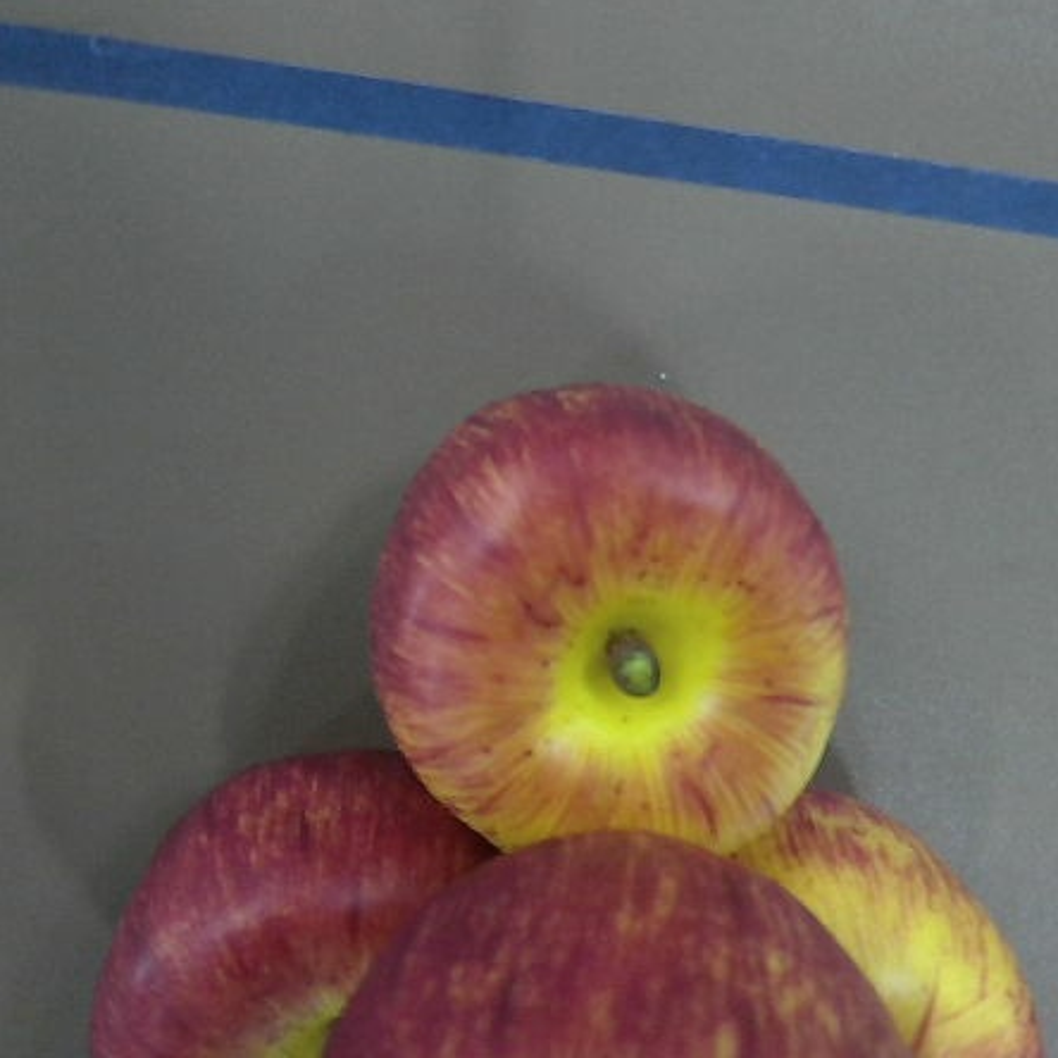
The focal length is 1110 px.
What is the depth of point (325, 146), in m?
0.186
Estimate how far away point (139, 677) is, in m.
0.196
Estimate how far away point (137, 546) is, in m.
0.192
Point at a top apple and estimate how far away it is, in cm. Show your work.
Location: (608, 618)
Edge pixels: (373, 613), (844, 619)
Apparent size = sqrt((844 - 373)^2 + (619 - 613)^2) = 471 px
True size ≈ 6.2 cm
Depth = focal length * true size / apparent size = 1110 * 6.2 / 471 = 14.6 cm
